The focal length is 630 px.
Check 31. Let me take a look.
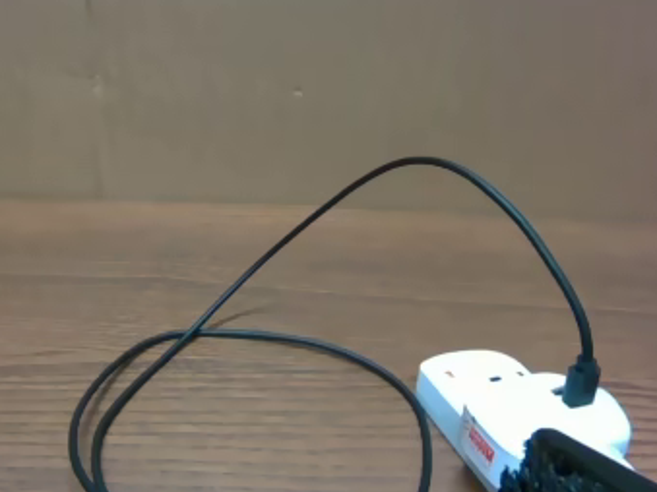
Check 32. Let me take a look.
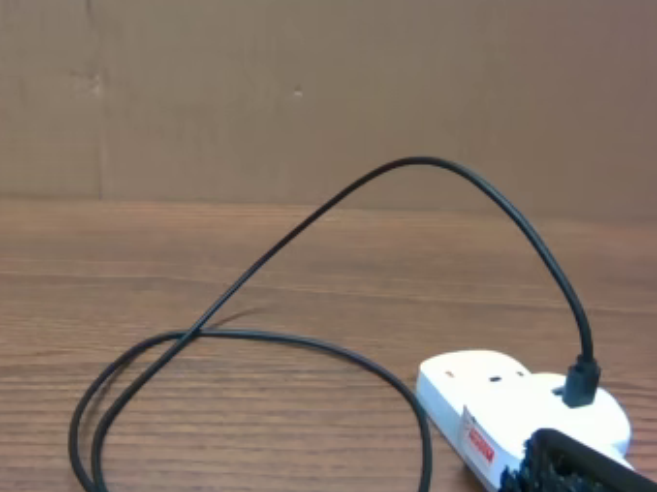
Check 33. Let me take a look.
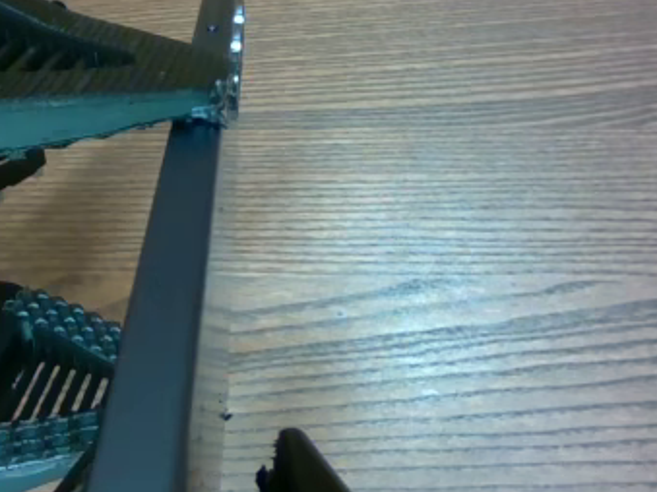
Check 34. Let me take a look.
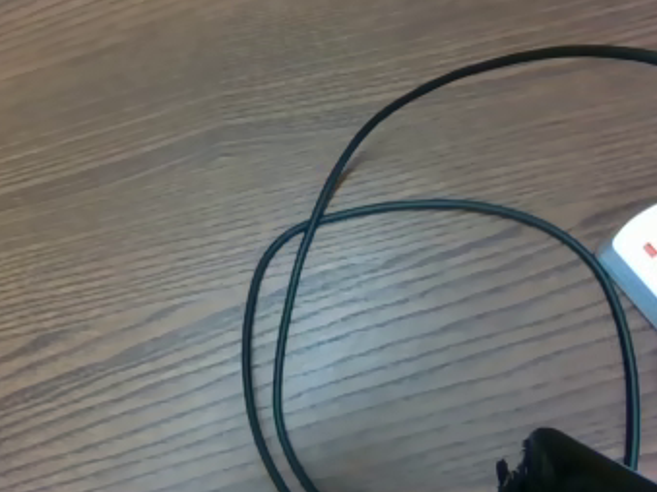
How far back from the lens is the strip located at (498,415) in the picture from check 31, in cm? around 30.9 cm
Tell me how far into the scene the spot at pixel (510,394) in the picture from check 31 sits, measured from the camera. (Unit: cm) around 32.0 cm
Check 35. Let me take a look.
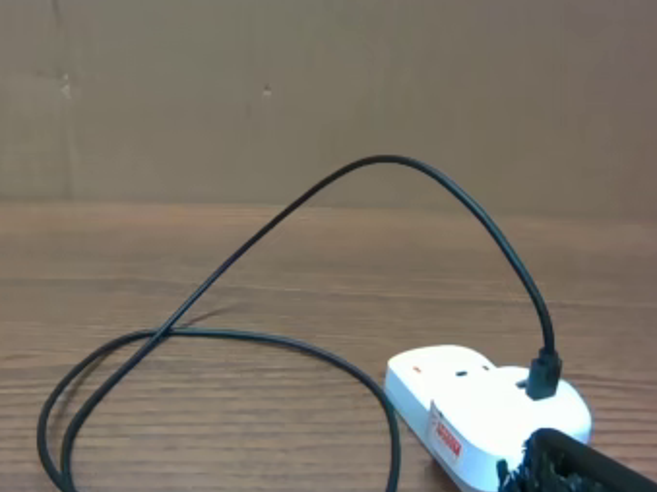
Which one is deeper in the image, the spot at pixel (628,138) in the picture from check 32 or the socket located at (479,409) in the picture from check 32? the spot at pixel (628,138) in the picture from check 32
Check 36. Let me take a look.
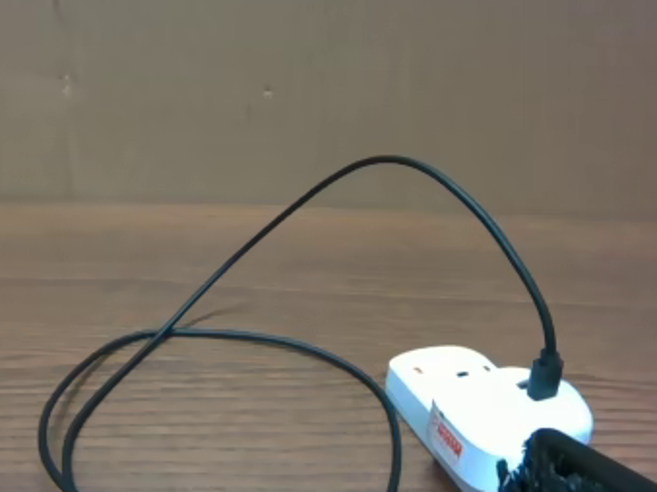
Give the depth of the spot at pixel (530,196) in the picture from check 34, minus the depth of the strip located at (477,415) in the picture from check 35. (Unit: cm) 5.9 cm
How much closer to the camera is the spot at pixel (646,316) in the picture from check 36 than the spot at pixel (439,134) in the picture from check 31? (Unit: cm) 10.5 cm
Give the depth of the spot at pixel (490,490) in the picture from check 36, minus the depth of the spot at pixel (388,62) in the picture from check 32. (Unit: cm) -28.1 cm
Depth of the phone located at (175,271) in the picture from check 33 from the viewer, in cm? around 7.7 cm
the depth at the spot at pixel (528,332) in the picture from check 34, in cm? around 34.8 cm
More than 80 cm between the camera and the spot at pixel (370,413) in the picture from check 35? no
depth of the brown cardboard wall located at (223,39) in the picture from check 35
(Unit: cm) around 56.4 cm
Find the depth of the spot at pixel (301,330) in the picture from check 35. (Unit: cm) around 44.8 cm
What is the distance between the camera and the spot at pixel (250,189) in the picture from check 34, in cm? around 36.8 cm
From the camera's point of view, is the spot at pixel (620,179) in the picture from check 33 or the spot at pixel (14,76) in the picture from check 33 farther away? the spot at pixel (620,179) in the picture from check 33
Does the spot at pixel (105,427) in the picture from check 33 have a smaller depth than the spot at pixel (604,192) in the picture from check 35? yes
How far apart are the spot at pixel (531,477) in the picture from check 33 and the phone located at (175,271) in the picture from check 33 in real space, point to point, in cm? around 27.6 cm
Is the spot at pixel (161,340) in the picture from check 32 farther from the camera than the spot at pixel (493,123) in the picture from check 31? no
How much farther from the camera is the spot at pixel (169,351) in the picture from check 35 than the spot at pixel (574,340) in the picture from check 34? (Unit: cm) 6.3 cm
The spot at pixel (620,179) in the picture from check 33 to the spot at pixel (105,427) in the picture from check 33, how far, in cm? around 32.7 cm
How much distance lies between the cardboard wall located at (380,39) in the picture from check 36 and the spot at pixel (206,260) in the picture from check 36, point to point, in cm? around 25.6 cm
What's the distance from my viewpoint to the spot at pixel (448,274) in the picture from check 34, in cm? around 35.5 cm
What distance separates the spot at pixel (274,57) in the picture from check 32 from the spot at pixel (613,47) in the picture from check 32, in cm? around 29.7 cm
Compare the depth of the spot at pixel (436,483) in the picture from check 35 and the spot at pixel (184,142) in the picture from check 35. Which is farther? the spot at pixel (184,142) in the picture from check 35
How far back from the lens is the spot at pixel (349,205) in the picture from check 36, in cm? around 64.9 cm
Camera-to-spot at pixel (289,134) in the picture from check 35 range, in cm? around 61.0 cm
